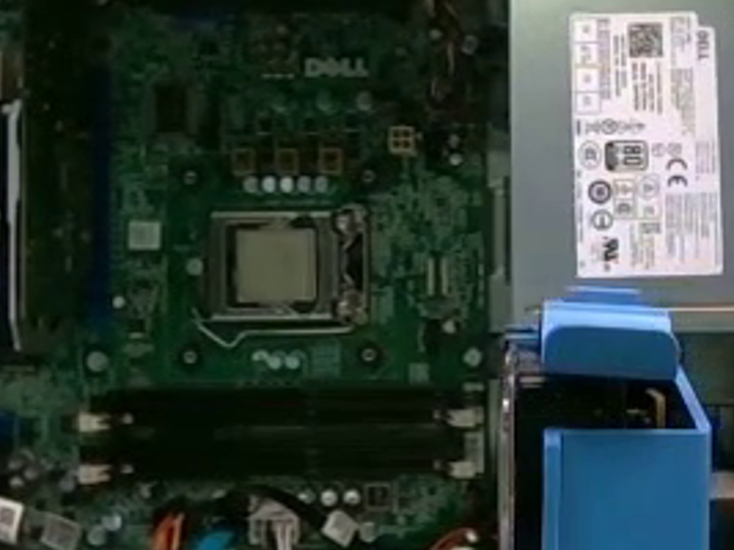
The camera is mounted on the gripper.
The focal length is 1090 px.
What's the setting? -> Inside an open desktop computer
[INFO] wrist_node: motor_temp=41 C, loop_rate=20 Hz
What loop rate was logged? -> 20 Hz
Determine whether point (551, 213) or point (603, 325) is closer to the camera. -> Point (603, 325)
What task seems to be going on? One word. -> Disassembly
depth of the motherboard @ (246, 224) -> Around 46 centimetres
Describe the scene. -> The view looks into an open computer case, with a green circuit board filling most of the left side. A processor sits in a metal-framed socket near the middle, above dark memory slots with pale end clips. On the right are a grey metal unit with a white label and a bright blue plastic holder below it.
